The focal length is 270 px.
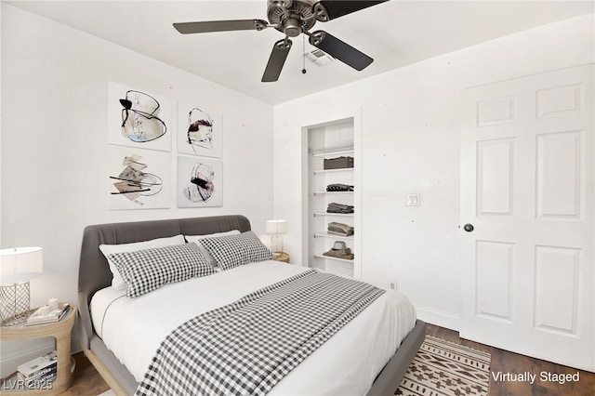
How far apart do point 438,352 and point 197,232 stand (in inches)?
96.3

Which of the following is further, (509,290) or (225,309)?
(509,290)

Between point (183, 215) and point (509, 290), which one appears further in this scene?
point (183, 215)

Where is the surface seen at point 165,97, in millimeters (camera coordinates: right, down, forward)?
(-1329, -1012, 2701)

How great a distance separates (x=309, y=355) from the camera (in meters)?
1.19

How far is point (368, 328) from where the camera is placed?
1.45 metres

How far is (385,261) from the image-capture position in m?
2.95

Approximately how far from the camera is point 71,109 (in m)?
2.13

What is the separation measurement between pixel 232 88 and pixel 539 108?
3.03m

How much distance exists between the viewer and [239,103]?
11.3ft

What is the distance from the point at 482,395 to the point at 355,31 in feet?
8.96

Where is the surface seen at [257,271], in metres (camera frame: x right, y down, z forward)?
(-0.35, 0.64, 2.34)

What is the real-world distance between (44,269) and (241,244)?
149 cm

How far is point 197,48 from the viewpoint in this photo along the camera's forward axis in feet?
7.97

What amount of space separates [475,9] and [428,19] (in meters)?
0.31

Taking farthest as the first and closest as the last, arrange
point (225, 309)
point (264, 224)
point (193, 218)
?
point (264, 224), point (193, 218), point (225, 309)

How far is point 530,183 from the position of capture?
2.15 metres

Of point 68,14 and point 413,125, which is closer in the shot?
point 68,14

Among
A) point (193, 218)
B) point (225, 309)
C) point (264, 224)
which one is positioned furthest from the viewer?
point (264, 224)

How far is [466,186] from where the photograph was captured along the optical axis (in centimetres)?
244

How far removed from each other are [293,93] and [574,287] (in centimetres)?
329

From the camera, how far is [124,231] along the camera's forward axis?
232cm

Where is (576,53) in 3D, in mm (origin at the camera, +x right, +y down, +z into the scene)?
(2114, -1094, 2037)
